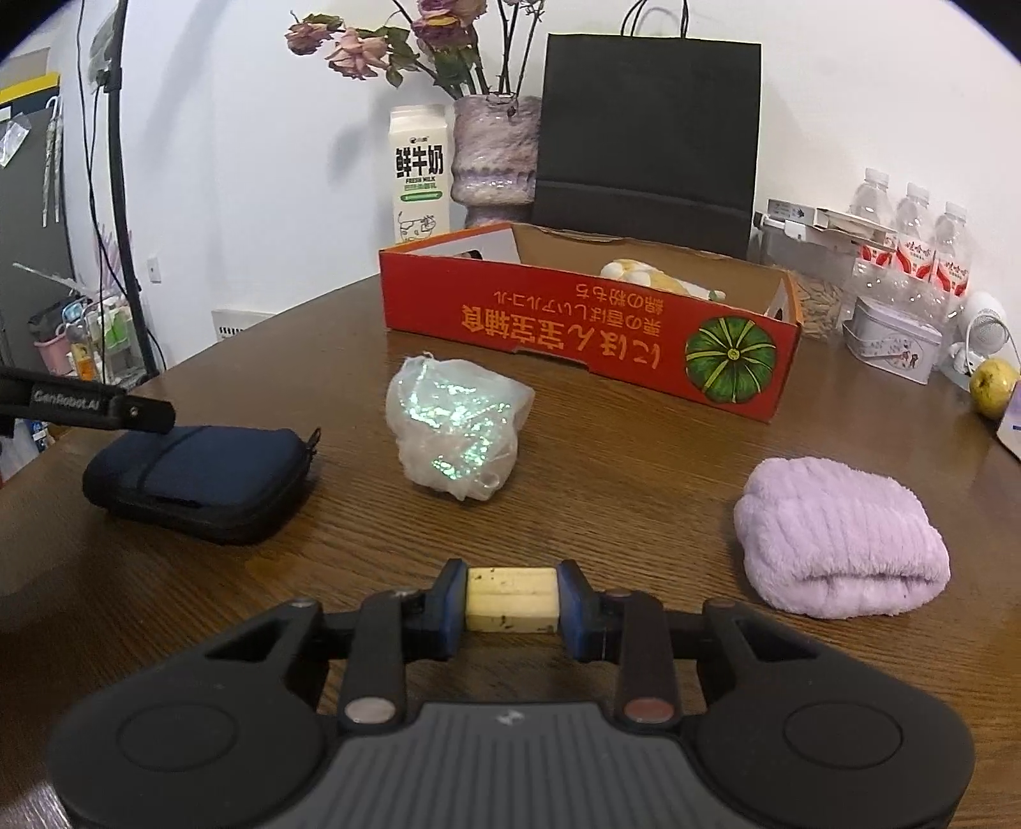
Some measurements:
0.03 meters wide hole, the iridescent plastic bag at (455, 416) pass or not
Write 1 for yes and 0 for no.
0
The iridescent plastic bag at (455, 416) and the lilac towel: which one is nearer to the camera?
The lilac towel
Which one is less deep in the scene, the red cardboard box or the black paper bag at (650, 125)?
The red cardboard box
